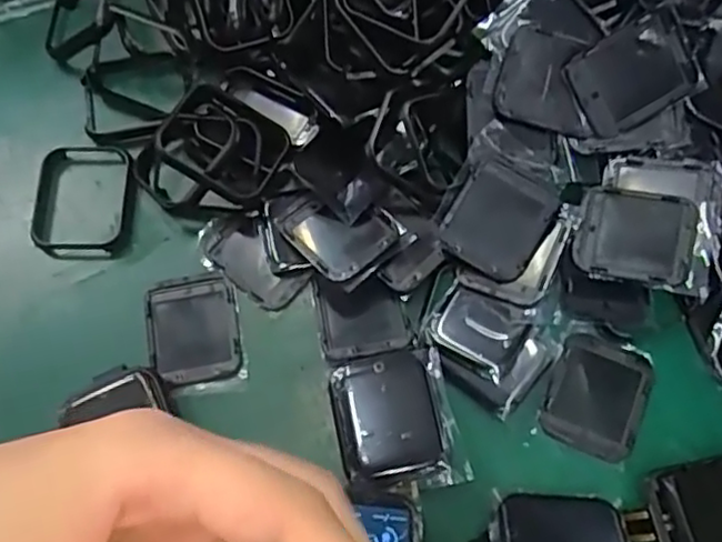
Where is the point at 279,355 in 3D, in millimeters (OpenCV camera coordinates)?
(-30, 31, 260)

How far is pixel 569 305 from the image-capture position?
251mm

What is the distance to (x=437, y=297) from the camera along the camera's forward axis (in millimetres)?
258

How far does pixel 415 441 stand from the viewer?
0.764 feet

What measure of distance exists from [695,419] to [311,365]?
0.455ft

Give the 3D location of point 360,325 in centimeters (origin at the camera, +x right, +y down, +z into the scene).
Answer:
(0.0, 2.1, 26.3)

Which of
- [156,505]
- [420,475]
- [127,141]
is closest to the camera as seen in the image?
[156,505]

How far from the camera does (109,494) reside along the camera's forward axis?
15.2 cm

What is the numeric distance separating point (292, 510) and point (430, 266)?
128 millimetres

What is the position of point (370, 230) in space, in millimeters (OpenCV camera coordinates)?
(4, -15, 264)

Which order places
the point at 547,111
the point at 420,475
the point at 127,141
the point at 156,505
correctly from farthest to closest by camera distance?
the point at 127,141 > the point at 547,111 > the point at 420,475 > the point at 156,505

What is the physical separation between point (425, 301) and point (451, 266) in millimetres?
17

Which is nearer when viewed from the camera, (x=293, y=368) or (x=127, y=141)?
(x=293, y=368)

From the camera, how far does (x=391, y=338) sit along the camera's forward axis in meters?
0.25

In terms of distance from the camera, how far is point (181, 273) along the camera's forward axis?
0.882 ft

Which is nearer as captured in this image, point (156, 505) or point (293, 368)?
point (156, 505)

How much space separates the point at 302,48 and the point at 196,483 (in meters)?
0.18

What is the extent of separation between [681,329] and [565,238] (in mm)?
54

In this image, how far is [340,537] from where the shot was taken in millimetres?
152

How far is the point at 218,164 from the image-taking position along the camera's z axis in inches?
10.40

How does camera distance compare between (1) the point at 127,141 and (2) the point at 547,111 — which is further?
(1) the point at 127,141

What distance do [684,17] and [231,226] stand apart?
18.4cm

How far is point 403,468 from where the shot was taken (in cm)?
23.1
